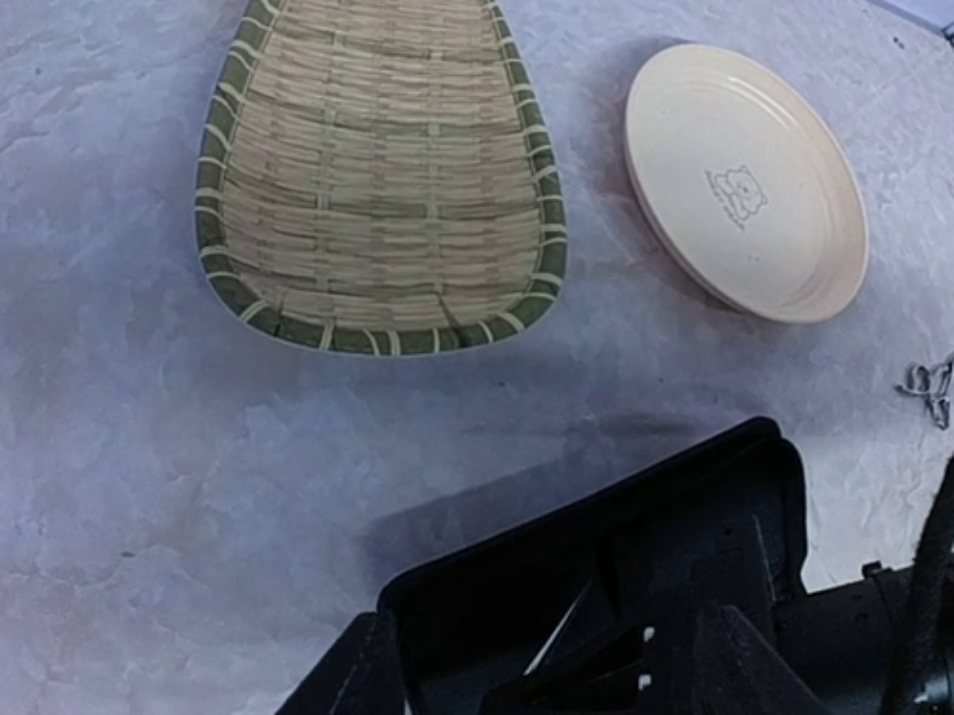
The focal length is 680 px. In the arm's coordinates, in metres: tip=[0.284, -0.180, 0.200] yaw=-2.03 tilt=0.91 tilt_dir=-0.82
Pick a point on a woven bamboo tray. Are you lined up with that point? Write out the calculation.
Woven bamboo tray: at (381, 199)
Spot straight below the gripper: (351, 587)
Error right in the picture ≈ 0.001 m
Error up in the picture ≈ 0.178 m
Picture right, in the arm's axes = (cos(yaw), sin(yaw)) = (cos(-2.03), sin(-2.03)) = (-0.443, -0.896)
Picture up, in the arm's axes = (-sin(yaw), cos(yaw)) = (0.896, -0.443)
Move = error right * picture right + error up * picture up = 0.001 * (-0.443, -0.896) + 0.178 * (0.896, -0.443) = (0.159, -0.080) m
Goal = tip + move = (0.284, -0.180) + (0.159, -0.080) = (0.443, -0.260) m
Length of the move = sqrt(0.159^2 + (-0.080)^2) = 0.178 m
Lined up (within 0.02 m)? 0.178 >= 0.02, so no
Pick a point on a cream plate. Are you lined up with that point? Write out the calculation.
Cream plate: at (742, 180)
Spot straight below the gripper: (351, 587)
Error right in the picture ≈ 0.231 m
Error up in the picture ≈ 0.245 m
Picture right, in the arm's axes = (cos(yaw), sin(yaw)) = (cos(-2.03), sin(-2.03)) = (-0.443, -0.896)
Picture up, in the arm's axes = (-sin(yaw), cos(yaw)) = (0.896, -0.443)
Move = error right * picture right + error up * picture up = 0.231 * (-0.443, -0.896) + 0.245 * (0.896, -0.443) = (0.117, -0.316) m
Goal = tip + move = (0.284, -0.180) + (0.117, -0.316) = (0.401, -0.496) m
Length of the move = sqrt(0.117^2 + (-0.316)^2) = 0.337 m
Lined up (within 0.02 m)? 0.337 >= 0.02, so no
